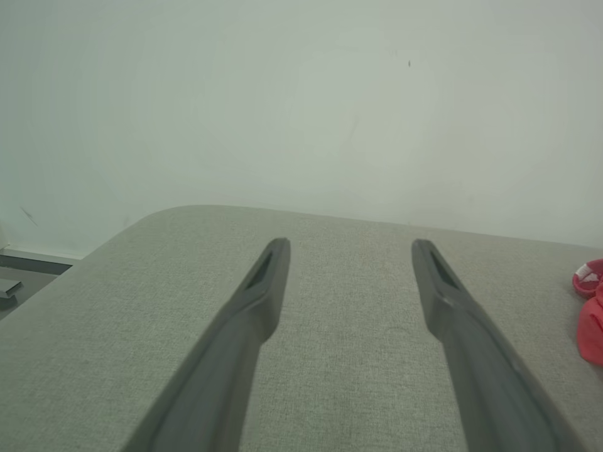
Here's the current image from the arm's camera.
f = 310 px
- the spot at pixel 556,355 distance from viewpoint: 0.235 m.
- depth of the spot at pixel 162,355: 0.251 m.
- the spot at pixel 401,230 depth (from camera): 0.452 m.
